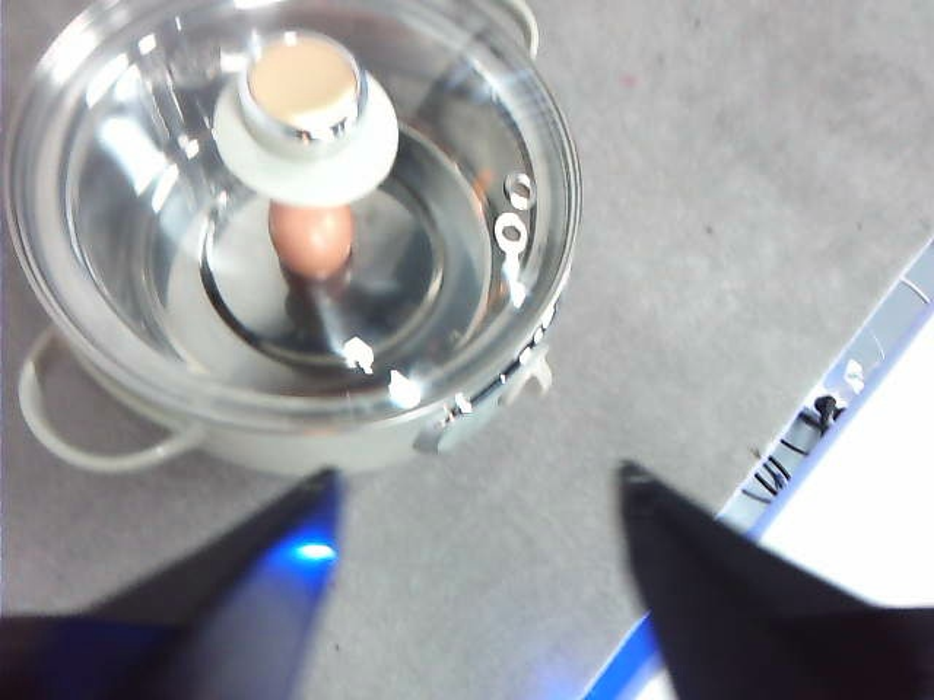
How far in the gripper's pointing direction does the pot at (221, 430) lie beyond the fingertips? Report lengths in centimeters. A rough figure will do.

Around 12 centimeters forward.

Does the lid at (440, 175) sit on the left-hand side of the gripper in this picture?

Yes.

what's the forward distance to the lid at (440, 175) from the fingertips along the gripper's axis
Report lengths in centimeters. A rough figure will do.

Approximately 29 centimeters.

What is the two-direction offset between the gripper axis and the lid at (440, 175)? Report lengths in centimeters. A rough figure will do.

To center the lid at (440, 175) on the tool axis, the gripper moves 2 centimeters to the left and 3 centimeters up.

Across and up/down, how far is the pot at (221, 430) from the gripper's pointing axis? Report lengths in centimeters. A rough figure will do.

The gripper should go 10 centimeters to the left and 5 centimeters down.

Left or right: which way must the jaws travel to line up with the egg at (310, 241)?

Left, that's it.

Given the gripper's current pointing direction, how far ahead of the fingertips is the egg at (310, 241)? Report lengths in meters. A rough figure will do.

Roughly 0.21 meters.

